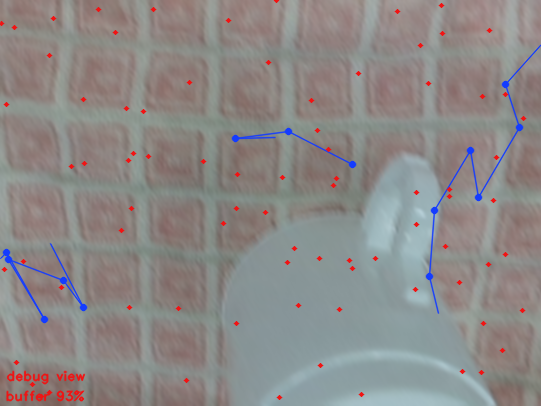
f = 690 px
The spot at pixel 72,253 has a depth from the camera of 22 centimeters.
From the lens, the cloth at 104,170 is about 21 centimeters away.
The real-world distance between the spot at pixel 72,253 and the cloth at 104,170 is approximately 3 centimeters.
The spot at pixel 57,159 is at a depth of 21 centimeters.
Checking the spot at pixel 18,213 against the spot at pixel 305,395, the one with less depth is the spot at pixel 305,395.
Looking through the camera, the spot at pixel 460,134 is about 21 centimeters away.
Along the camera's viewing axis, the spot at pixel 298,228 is 21 centimeters out.
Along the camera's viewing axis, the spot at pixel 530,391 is 23 centimeters out.
